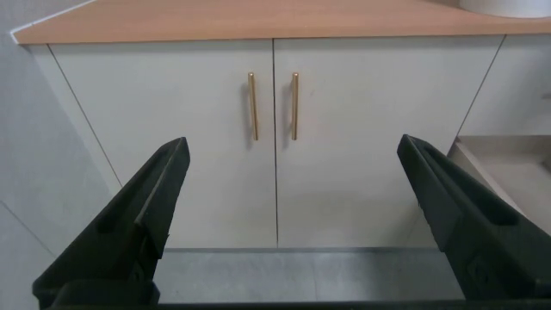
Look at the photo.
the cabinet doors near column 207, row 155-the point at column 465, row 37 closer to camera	point at column 465, row 37
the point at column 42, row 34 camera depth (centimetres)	48.7
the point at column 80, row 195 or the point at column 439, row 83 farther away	point at column 80, row 195
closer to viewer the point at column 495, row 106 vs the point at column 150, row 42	point at column 150, row 42
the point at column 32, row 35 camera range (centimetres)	48.8
